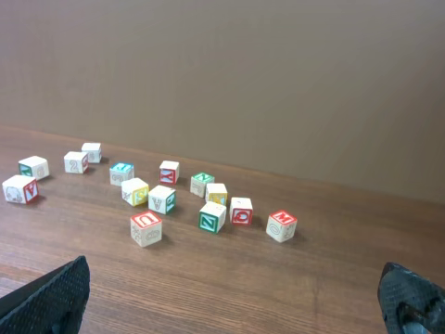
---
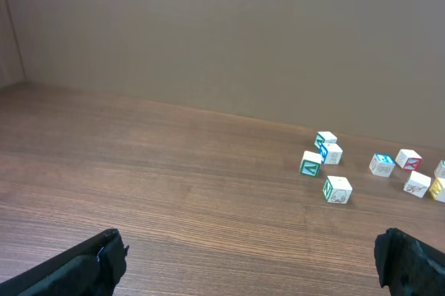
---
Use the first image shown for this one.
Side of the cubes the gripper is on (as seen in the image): right
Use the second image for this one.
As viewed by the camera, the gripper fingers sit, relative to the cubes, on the left.
